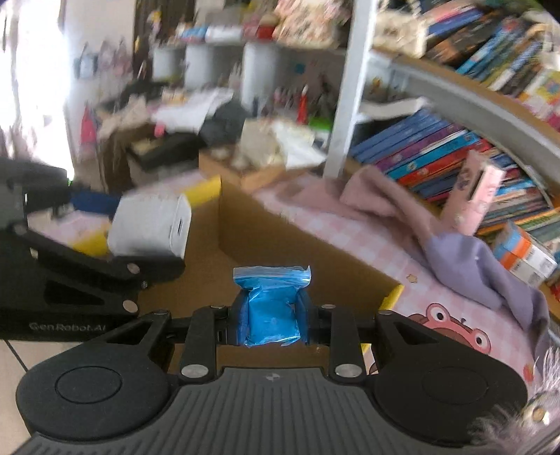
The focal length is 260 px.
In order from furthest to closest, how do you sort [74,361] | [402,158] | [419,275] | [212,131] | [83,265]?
[212,131]
[402,158]
[419,275]
[83,265]
[74,361]

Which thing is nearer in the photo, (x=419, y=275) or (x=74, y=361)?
(x=74, y=361)

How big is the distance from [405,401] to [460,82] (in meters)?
0.51

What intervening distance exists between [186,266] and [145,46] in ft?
7.17

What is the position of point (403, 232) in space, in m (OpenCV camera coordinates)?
(0.235, -0.003, 0.424)

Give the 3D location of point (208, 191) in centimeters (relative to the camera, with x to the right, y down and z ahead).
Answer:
(-7.5, -5.0, 30.1)

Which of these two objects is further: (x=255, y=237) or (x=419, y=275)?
(x=419, y=275)

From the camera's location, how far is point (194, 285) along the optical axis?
0.32 metres

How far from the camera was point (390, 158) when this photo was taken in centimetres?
53.0

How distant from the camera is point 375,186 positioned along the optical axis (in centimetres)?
44.8

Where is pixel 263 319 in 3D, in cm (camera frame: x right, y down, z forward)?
(-0.4, 4.2, 12.3)

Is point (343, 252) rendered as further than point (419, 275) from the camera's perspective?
No

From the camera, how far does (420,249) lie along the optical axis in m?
0.40

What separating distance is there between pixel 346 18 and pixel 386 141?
12.10 inches

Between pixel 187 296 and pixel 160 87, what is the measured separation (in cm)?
84.6

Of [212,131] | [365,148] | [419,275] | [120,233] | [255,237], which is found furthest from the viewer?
[212,131]

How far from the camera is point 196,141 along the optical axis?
644mm

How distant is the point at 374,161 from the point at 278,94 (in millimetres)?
398

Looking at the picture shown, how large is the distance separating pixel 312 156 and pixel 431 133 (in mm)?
271

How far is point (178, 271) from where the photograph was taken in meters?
0.15

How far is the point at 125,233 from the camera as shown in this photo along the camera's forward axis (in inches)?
6.01

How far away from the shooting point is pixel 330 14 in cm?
39.5

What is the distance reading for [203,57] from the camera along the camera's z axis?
2.986 ft
